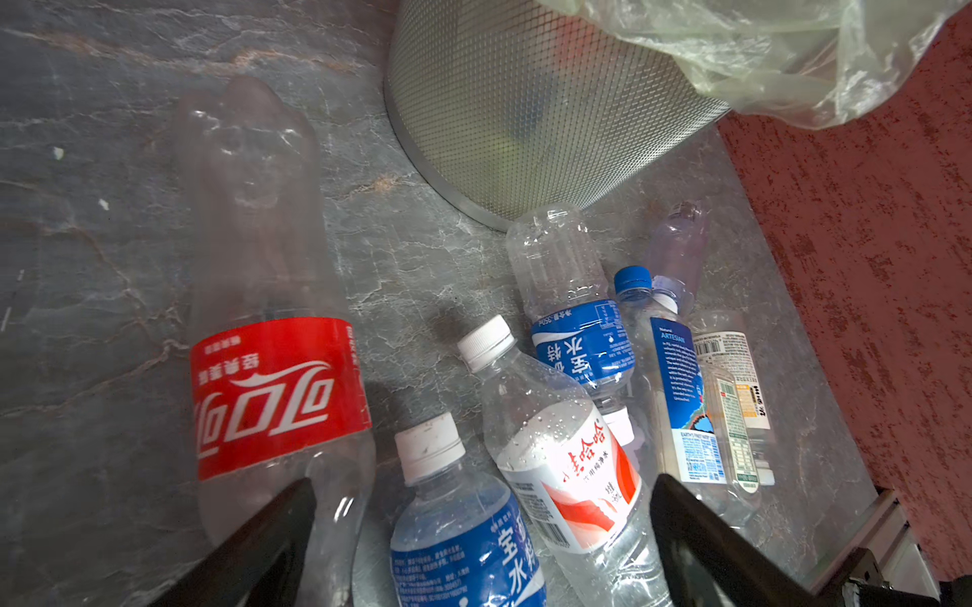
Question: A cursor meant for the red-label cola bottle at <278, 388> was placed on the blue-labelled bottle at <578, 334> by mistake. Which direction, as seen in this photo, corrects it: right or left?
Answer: left

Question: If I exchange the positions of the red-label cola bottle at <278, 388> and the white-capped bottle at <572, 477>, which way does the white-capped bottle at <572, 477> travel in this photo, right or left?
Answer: left

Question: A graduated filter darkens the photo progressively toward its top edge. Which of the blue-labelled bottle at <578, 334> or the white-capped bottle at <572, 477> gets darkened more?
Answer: the blue-labelled bottle

